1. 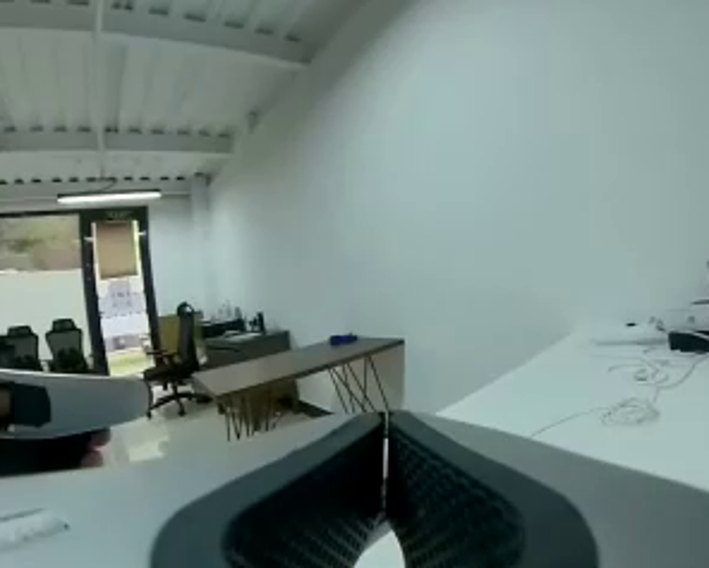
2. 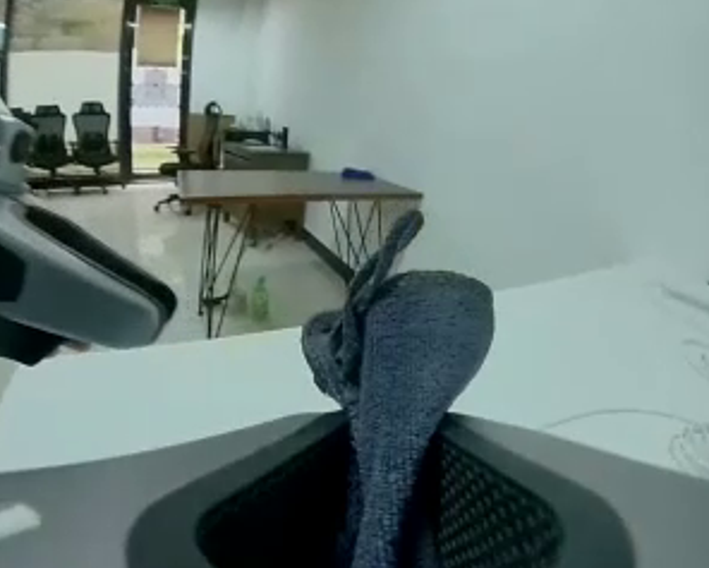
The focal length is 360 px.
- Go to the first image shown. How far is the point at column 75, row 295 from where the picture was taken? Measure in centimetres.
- Maybe 388 cm.
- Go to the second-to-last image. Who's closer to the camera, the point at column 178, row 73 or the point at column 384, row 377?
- The point at column 384, row 377 is nearer.
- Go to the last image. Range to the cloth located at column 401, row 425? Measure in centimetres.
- About 7 cm.
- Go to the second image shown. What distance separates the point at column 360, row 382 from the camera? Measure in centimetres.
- Close to 9 cm.
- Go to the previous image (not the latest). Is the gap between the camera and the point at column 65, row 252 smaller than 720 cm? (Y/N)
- Y
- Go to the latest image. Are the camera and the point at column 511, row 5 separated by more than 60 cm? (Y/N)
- Y
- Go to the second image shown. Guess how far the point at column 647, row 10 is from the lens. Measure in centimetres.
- Around 54 cm.
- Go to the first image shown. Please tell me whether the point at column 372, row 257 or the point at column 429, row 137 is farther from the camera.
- The point at column 372, row 257.
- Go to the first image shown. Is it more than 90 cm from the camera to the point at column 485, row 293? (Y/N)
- Y
